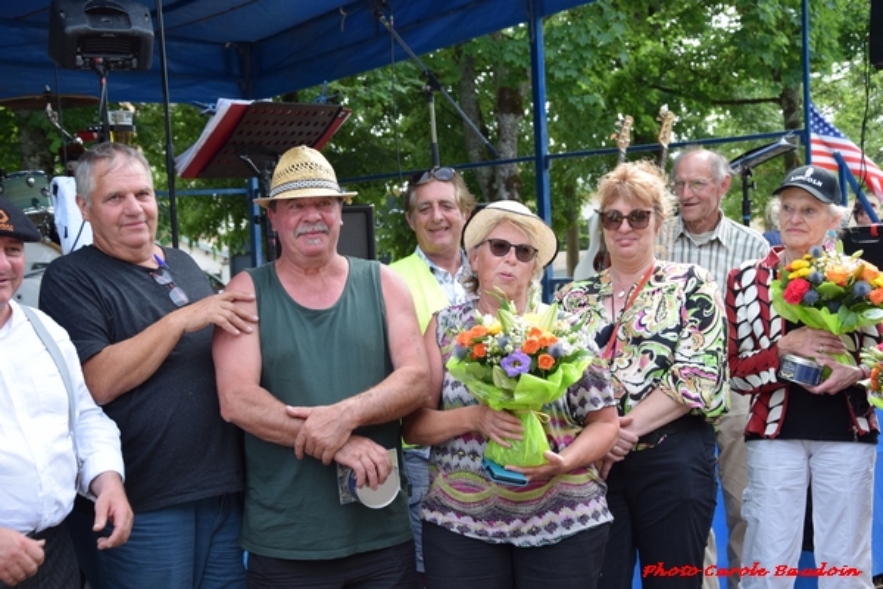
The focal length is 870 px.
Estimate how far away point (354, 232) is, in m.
5.734
